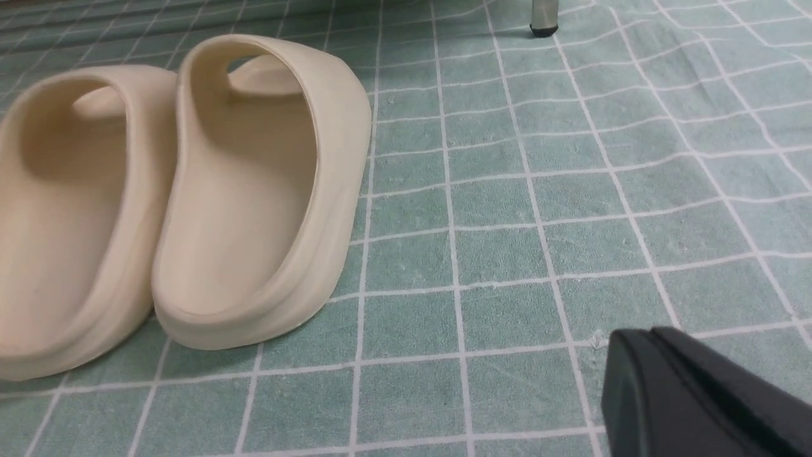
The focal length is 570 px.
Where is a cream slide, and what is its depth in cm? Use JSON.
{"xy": [275, 118], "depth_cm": 36.2}
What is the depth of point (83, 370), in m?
0.285
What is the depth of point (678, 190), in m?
0.319
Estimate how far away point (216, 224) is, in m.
0.312
